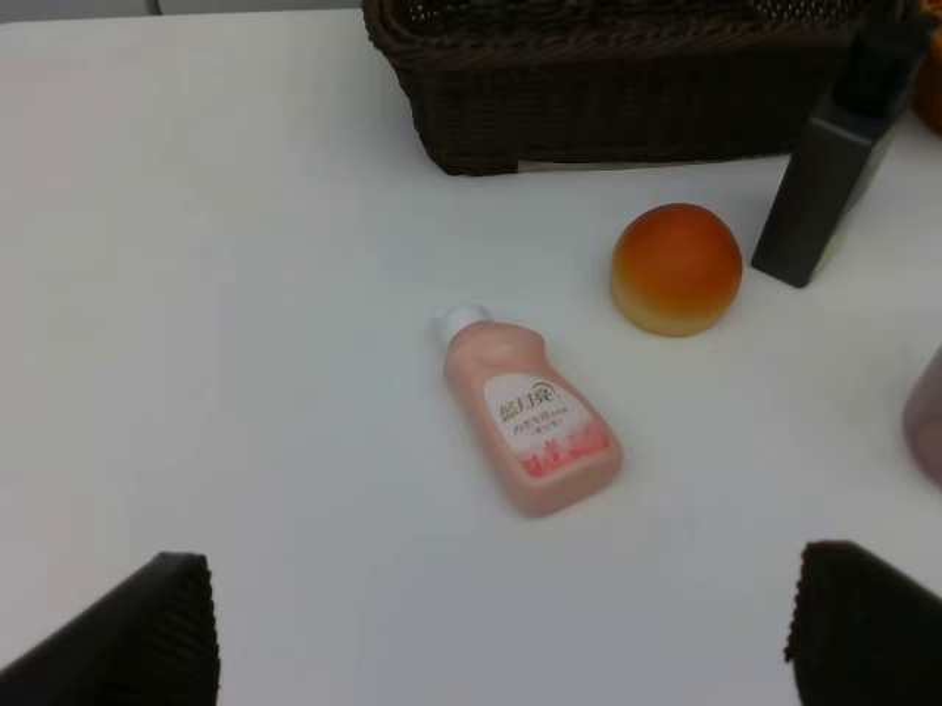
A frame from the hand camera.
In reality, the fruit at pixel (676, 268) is 66 mm wide.
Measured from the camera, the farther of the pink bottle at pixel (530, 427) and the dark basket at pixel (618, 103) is the dark basket.
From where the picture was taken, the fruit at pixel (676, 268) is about 448 mm away.
